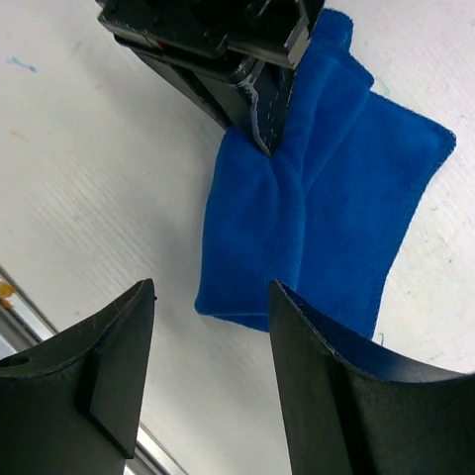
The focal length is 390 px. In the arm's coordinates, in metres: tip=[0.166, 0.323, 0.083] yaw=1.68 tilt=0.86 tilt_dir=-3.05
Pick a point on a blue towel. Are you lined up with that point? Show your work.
Blue towel: at (312, 217)
Spot straight below the gripper: (209, 278)
Gap right in the picture ~ 0.058 m
Gap up in the picture ~ 0.032 m
Picture right, in the arm's axes = (cos(yaw), sin(yaw)) = (cos(1.68), sin(1.68)) = (-0.109, 0.994)
Picture up, in the arm's axes = (-sin(yaw), cos(yaw)) = (-0.994, -0.109)
Move = gap right * picture right + gap up * picture up = 0.058 * (-0.109, 0.994) + 0.032 * (-0.994, -0.109) = (-0.038, 0.054) m
Target = tip + move = (0.166, 0.323) + (-0.038, 0.054) = (0.128, 0.377) m
Distance to move = sqrt((-0.038)**2 + 0.054**2) = 0.066 m
Lined up (within 0.02 m)? 0.066 >= 0.02, so no
